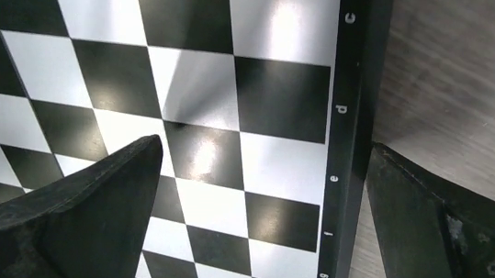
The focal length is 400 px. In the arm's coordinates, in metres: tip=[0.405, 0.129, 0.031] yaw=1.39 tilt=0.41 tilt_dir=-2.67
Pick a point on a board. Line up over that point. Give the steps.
Board: at (106, 13)
Going straight down, the gripper lands at: (262, 139)
Error right in the image: about -0.056 m
Error up in the image: about 0.046 m
Image right, in the arm's axes = (cos(yaw), sin(yaw)) = (cos(1.39), sin(1.39)) = (0.180, 0.984)
Image up, in the arm's axes = (-sin(yaw), cos(yaw)) = (-0.984, 0.180)
Move = error right * image right + error up * image up = -0.056 * (0.180, 0.984) + 0.046 * (-0.984, 0.180) = (-0.055, -0.047) m
Target = tip + move = (0.405, 0.129) + (-0.055, -0.047) = (0.350, 0.082) m
Distance to move = sqrt((-0.055)^2 + (-0.047)^2) = 0.072 m
Already lined up (within 0.02 m)? 0.072 >= 0.02, so no
